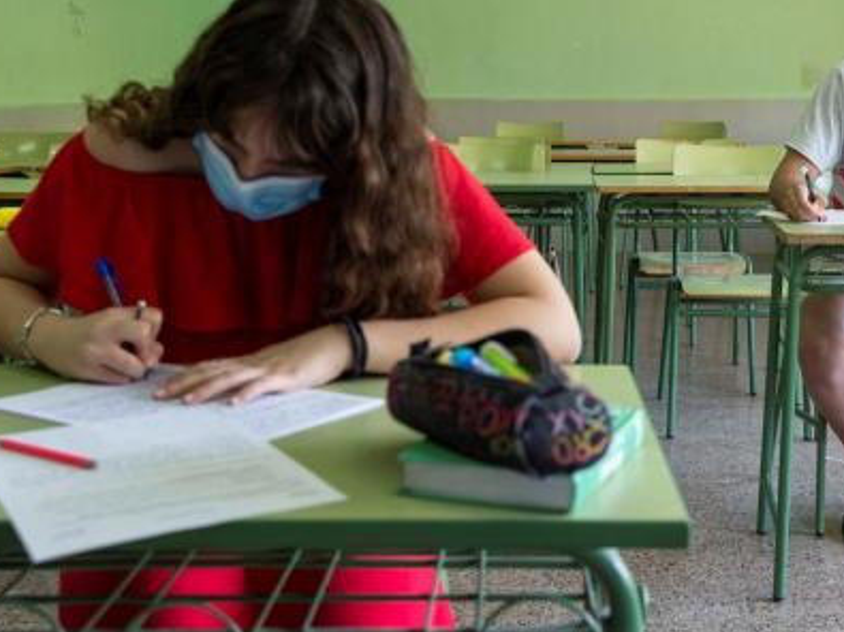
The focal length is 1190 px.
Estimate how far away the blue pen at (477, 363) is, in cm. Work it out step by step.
Edges: (449, 358), (500, 371)
Actual size across the view ≈ 3.9 cm
Apparent size = √((500 − 449)² + (371 − 358)²) = 53 px
Distance from the camera = focal length × actual size ÷ apparent size = 1190 × 3.9 ÷ 53 = 87.6 cm
